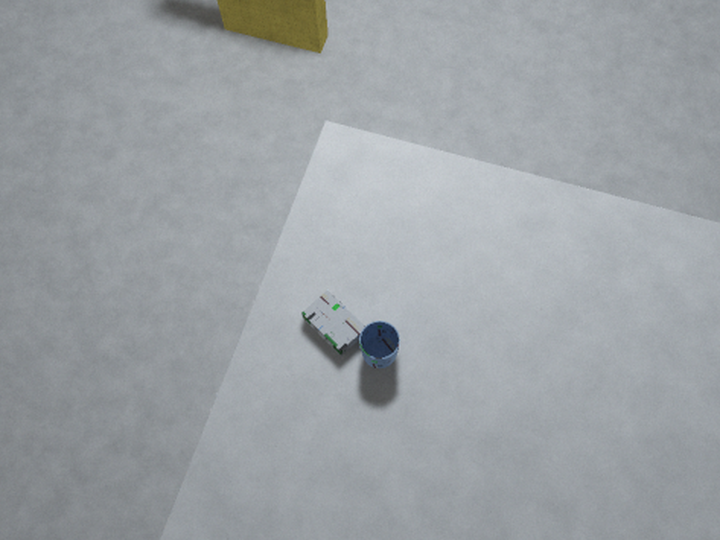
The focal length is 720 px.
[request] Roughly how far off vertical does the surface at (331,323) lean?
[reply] 90°.
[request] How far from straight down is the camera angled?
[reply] 25°.
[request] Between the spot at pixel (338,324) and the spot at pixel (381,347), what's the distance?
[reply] 8cm.
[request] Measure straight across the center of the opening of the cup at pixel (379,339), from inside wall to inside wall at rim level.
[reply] 6cm.
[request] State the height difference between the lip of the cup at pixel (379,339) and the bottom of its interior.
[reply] 6cm.
